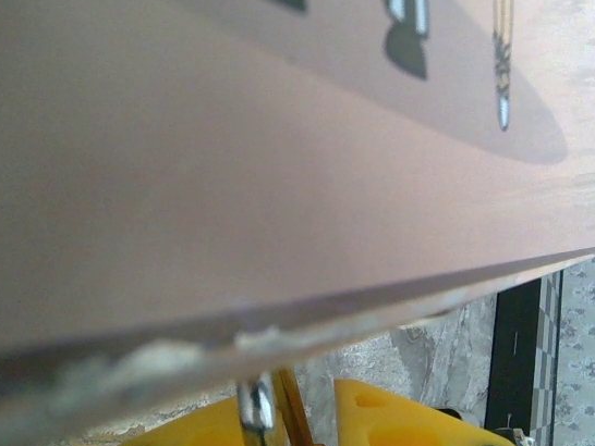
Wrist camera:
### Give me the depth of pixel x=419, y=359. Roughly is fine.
28 cm

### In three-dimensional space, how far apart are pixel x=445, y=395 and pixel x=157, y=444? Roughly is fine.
30 cm

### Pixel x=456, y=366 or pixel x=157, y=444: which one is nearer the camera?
pixel x=157, y=444

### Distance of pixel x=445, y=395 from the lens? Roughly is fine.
32 cm

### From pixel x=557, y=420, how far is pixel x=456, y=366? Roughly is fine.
38 cm

